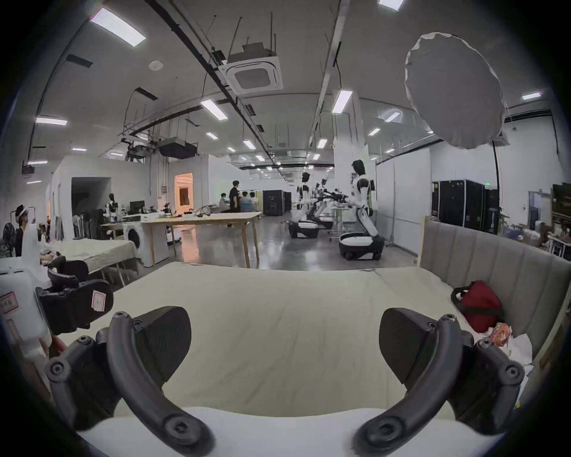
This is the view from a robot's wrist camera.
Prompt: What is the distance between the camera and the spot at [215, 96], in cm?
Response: Approx. 390.7 centimetres

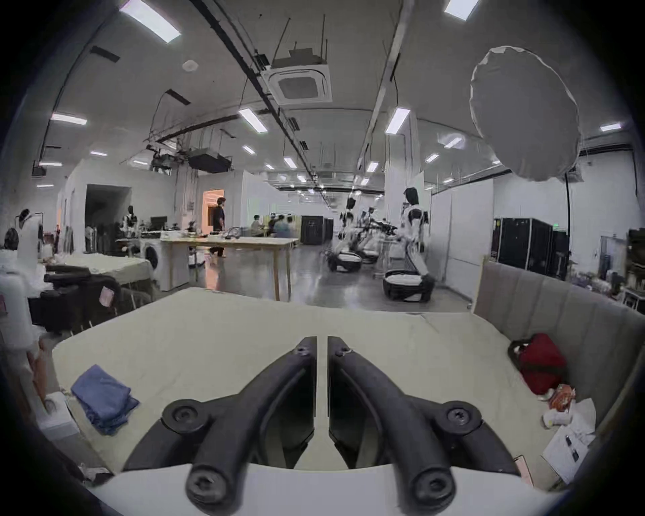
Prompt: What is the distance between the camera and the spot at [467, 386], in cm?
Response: Approx. 40.3 centimetres

